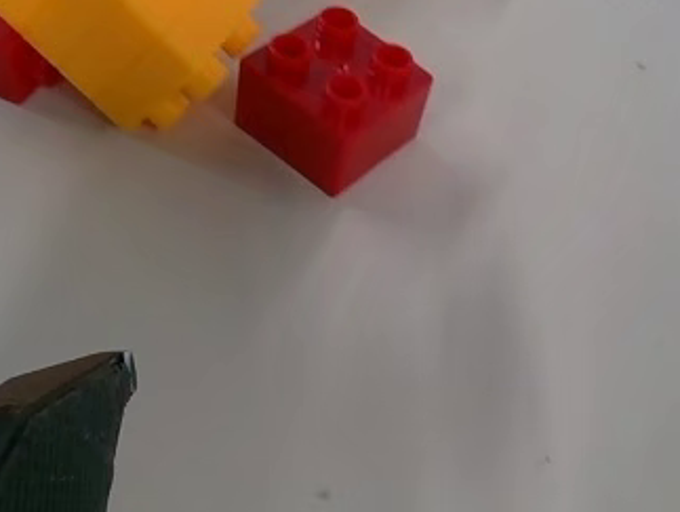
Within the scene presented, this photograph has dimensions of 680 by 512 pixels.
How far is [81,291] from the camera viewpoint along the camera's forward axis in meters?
0.169

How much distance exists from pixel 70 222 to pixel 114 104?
33mm

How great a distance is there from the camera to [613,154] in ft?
0.705

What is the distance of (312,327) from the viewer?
0.568 feet

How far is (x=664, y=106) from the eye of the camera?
23.0 cm

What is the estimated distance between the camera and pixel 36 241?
175 mm

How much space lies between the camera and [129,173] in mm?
188

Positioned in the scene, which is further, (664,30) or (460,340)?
(664,30)

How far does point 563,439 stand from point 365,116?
8.3 centimetres

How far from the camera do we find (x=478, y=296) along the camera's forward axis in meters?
0.183

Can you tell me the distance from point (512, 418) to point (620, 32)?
5.43 inches

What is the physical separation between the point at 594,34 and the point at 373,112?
93 millimetres

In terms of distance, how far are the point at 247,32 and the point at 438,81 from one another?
0.052 meters

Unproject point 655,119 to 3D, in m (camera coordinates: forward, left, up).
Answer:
(0.225, -0.086, 0.037)

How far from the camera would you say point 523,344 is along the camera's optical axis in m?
0.177

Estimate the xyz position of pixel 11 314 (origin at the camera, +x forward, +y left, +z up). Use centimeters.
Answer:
(16.4, 6.4, -1.2)

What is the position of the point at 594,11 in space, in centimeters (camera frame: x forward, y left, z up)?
(25.3, -7.7, 7.4)

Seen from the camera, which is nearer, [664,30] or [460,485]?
[460,485]

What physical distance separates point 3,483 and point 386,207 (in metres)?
0.137

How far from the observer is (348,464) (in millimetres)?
156
